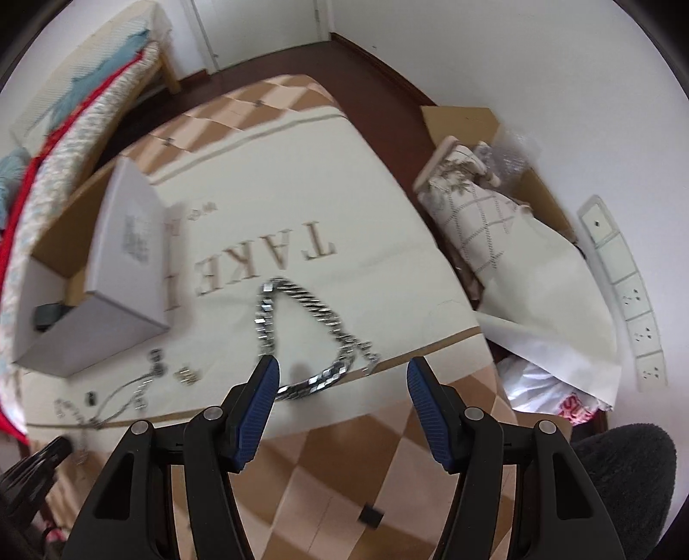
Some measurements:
- What distance separates the spot at (330, 72) from the camera?
- I'd estimate 107.8 centimeters.
- How far does the spot at (404, 172) lie from the point of view of this shot?
- Maybe 77.7 centimeters.
- Work out how far the spot at (319, 93) is from the camera's viewpoint.
- Approximately 24.0 centimeters.
